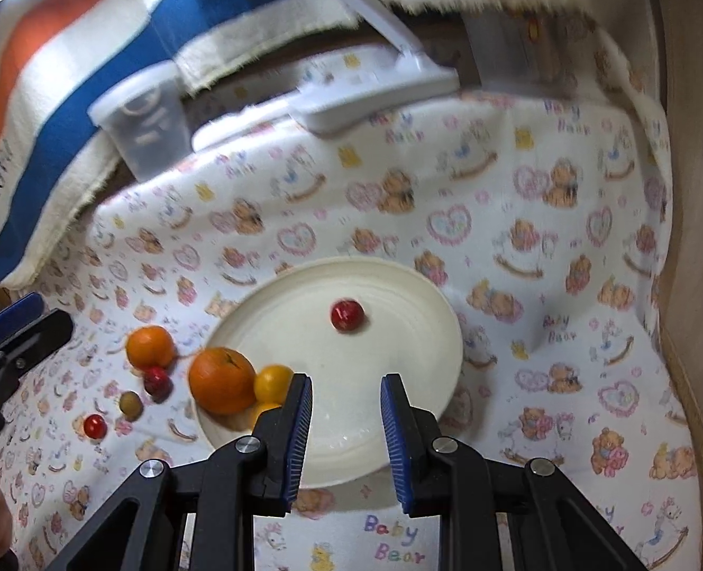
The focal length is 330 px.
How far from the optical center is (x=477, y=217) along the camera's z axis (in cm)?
23.4

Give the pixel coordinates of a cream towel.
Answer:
(56, 117)

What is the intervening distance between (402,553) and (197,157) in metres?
0.333

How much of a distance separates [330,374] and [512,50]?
0.274m

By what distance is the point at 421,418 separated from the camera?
0.090m

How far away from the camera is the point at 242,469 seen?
64 mm

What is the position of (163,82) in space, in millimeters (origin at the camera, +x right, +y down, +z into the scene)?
(-176, -194, 224)

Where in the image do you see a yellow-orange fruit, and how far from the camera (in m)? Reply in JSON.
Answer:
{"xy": [274, 380], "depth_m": 0.196}

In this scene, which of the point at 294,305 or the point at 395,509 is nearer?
the point at 395,509

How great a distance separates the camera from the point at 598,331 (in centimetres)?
21.6

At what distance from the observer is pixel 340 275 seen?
281 millimetres

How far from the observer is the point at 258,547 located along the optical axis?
13.7 cm

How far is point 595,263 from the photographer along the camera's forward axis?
0.681 feet

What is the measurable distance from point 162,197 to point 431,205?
244 millimetres

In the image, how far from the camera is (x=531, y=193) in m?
0.208

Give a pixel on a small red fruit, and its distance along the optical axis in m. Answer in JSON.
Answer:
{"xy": [347, 314], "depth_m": 0.240}

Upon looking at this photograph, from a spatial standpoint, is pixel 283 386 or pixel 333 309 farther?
pixel 333 309

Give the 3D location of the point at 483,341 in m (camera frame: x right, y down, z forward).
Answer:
(0.104, 0.043, 0.238)

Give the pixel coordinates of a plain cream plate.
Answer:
[400,366]

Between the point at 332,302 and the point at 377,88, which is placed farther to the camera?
the point at 332,302

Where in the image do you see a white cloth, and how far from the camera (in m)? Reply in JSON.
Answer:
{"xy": [532, 239], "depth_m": 0.217}

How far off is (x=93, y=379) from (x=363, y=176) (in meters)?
0.366
